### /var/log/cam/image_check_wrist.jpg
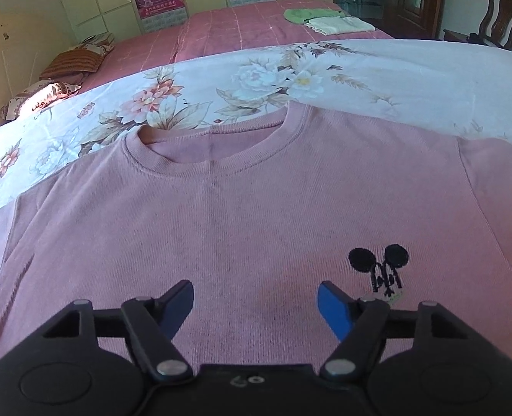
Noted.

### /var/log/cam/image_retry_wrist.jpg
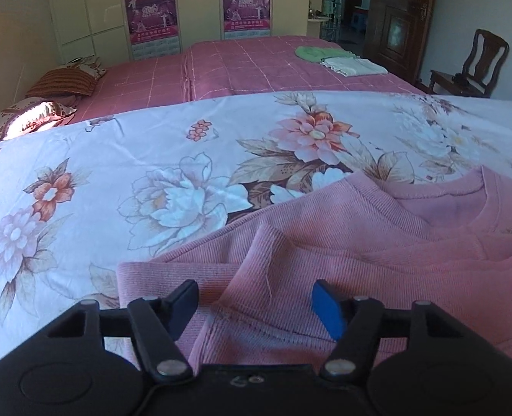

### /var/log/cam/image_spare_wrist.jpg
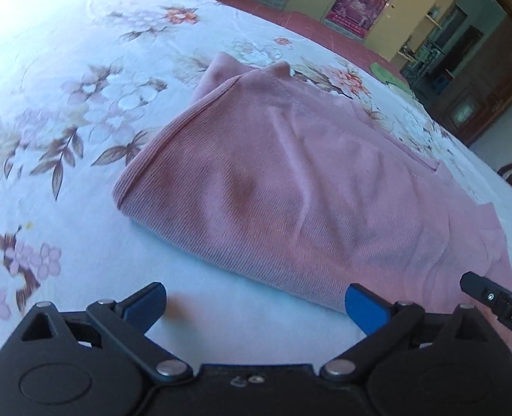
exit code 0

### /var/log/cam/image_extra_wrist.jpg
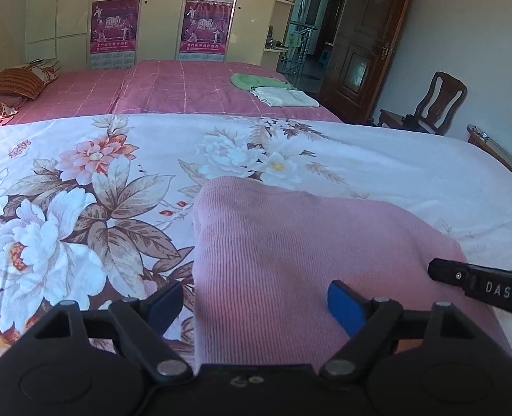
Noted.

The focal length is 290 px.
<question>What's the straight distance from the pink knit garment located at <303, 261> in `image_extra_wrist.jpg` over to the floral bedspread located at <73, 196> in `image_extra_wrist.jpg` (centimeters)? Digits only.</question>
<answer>21.7</answer>
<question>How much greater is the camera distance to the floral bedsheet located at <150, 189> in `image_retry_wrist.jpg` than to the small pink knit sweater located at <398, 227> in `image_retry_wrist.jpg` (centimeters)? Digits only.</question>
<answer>3.8</answer>
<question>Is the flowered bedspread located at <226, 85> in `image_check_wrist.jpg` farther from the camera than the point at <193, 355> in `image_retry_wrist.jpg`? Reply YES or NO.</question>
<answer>YES</answer>
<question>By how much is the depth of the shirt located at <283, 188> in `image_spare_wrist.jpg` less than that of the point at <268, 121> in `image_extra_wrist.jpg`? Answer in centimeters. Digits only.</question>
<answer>19.9</answer>
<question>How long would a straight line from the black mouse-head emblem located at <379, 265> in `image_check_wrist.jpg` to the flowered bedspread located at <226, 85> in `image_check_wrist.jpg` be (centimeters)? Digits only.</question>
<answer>29.1</answer>
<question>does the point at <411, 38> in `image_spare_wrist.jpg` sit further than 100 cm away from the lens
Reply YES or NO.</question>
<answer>YES</answer>
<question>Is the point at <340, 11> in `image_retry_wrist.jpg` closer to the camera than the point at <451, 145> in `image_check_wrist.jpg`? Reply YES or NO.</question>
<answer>NO</answer>
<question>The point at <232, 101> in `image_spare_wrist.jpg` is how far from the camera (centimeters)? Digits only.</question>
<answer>25.7</answer>
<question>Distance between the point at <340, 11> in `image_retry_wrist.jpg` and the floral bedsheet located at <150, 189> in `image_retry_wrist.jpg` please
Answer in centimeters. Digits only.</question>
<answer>473.2</answer>
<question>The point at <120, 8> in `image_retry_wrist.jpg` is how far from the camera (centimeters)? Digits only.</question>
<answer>160.5</answer>
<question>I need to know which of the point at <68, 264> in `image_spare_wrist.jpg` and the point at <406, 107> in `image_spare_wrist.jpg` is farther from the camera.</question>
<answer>point at <406, 107> in `image_spare_wrist.jpg`</answer>
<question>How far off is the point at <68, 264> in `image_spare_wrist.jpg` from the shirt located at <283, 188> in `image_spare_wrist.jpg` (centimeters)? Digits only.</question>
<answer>16.3</answer>
